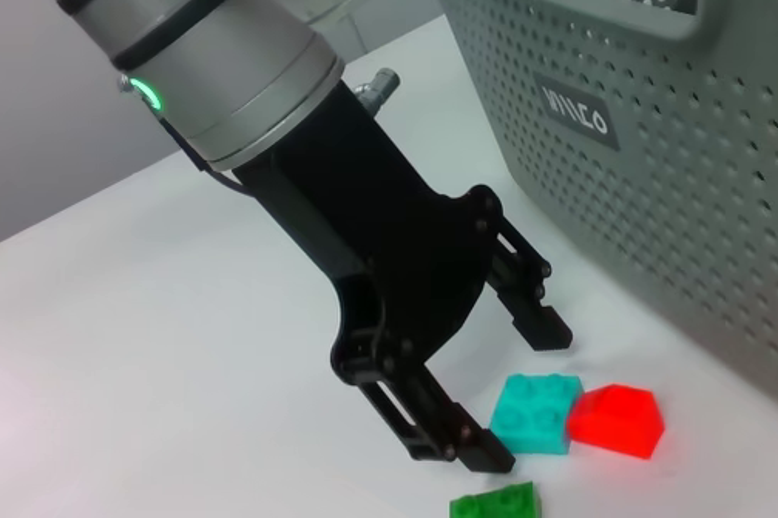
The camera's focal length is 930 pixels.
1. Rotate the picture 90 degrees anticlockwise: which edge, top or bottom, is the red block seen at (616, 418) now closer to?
top
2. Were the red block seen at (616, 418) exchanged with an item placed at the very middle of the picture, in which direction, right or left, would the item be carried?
right
